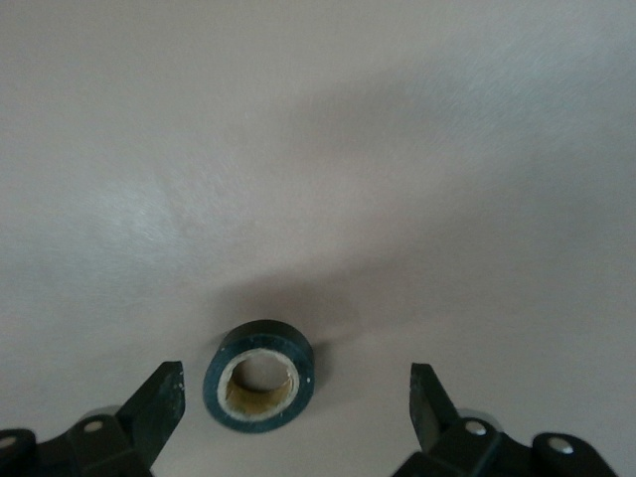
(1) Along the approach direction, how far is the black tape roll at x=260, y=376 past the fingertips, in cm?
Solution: Roughly 3.1cm.
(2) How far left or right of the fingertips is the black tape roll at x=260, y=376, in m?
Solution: Left: 0.020m.
